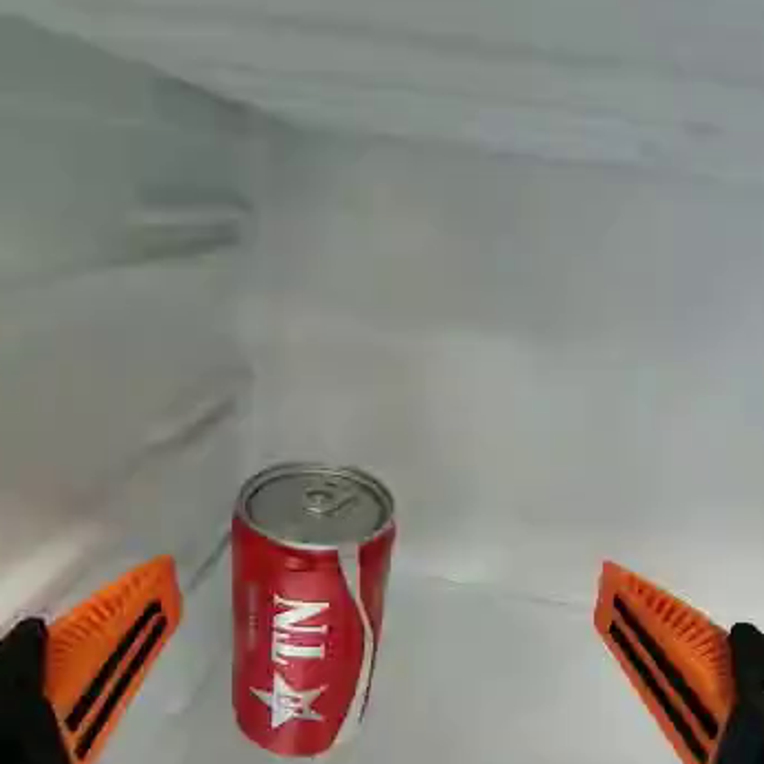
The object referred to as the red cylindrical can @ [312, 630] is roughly 11.0 centimeters long.
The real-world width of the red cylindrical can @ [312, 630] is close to 5.3 centimeters.
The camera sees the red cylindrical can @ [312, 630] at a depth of 17.5 centimeters.
